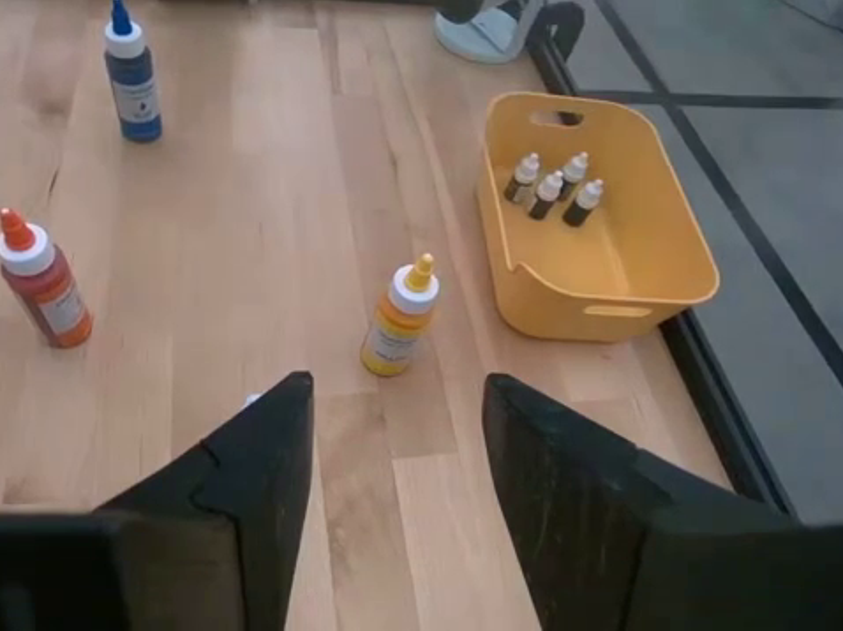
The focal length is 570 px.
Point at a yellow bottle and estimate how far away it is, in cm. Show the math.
Pixel: (402, 316)
Edges: (379, 302), (425, 325)
Span in the image = sqrt((425 - 379)^2 + (325 - 302)^2) = 51 px
Real span: about 3.1 cm
Distance from the camera = focal length * real span / span in the image = 570 * 3.1 / 51 = 34.6 cm
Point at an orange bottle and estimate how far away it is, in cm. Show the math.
Pixel: (34, 263)
Edges: (14, 293), (66, 260)
Span in the image = sqrt((66 - 14)^2 + (293 - 260)^2) = 62 px
Real span: about 3.5 cm
Distance from the camera = focal length * real span / span in the image = 570 * 3.5 / 62 = 32.2 cm
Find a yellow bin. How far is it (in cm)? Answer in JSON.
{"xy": [598, 279], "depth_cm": 47.8}
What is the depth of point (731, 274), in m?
1.667
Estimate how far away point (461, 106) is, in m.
0.581
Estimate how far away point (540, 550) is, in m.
0.081
